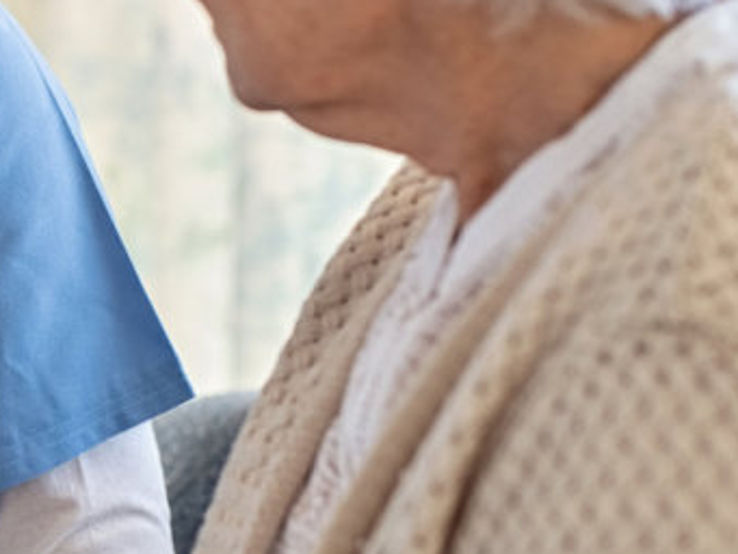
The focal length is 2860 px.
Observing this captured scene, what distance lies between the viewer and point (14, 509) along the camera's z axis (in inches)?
60.4

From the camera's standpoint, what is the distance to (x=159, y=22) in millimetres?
2925

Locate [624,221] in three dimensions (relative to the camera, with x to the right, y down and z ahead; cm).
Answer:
(8, -2, 93)

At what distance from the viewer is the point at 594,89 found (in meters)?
1.03

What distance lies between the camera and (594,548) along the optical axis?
34.9 inches

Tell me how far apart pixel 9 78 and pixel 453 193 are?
504 millimetres

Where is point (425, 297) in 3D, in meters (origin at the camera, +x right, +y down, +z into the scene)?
(0.02, 0.01, 1.10)

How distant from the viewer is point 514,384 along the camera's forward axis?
942 mm

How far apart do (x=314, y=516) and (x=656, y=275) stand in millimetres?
228

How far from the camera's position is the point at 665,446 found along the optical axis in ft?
2.88

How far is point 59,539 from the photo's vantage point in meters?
1.52

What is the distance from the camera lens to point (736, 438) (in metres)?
0.87

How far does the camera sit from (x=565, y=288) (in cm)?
94

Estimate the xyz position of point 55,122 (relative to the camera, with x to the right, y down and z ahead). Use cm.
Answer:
(-17, -8, 158)

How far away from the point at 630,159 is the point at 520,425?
0.09 metres
